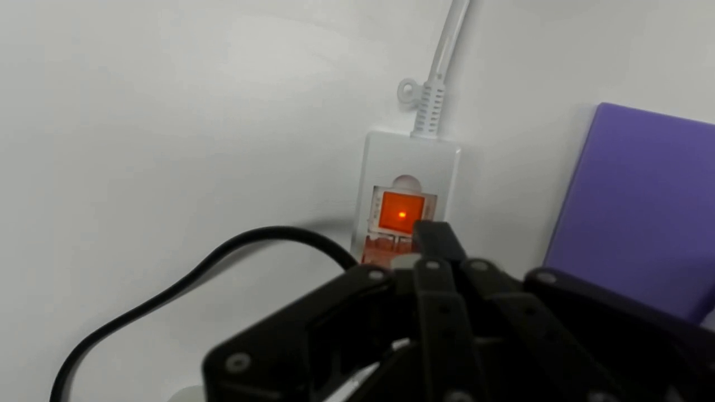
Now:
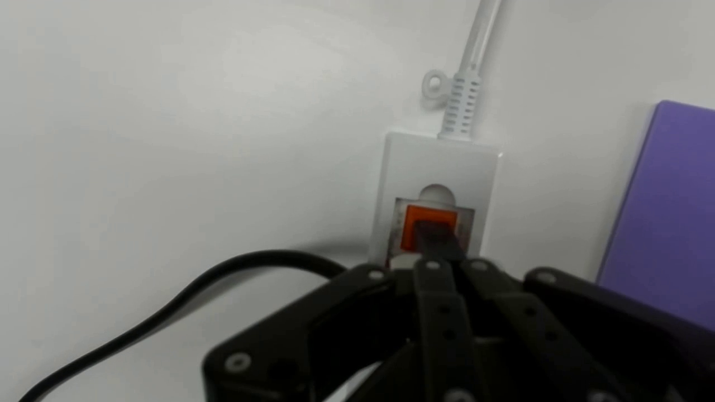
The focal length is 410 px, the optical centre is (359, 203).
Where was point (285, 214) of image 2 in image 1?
[284, 198]
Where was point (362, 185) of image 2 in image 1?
[348, 173]
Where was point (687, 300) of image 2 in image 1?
[621, 272]
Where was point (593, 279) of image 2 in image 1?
[543, 254]
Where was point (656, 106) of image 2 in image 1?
[596, 107]
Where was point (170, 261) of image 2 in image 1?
[188, 237]
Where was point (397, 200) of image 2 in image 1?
[375, 187]
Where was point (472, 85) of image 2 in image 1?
[438, 92]
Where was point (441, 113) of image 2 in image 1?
[414, 113]
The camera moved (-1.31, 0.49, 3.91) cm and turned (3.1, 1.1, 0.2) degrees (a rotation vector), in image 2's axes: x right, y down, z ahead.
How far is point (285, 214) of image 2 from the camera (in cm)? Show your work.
Match in image 1: (284, 198)
Lens distortion: small
With the camera's turn undone = (284, 198) rotated by (-3.1, -1.1, -0.2) degrees = (276, 220)
Parallax in x = 276 - 285 = -9 px, too small to triangulate
Estimated depth ≈ 21.4 cm
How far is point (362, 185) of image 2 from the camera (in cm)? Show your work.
Match in image 1: (348, 173)
Lens distortion: small
With the camera's turn undone = (348, 173) rotated by (-3.1, -1.1, -0.2) degrees = (340, 195)
Parallax in x = 340 - 362 = -22 px
Pixels from centre = 340 - 359 = -19 px
Depth = (focal length * move right - pixels from centre * move ahead) / parallax = (410 * (-1.31) - (-19) * 3.91) / (-22) = (-537.1 - (-74.29)) / (-22) = -462.81 / (-22) = 21.0 cm
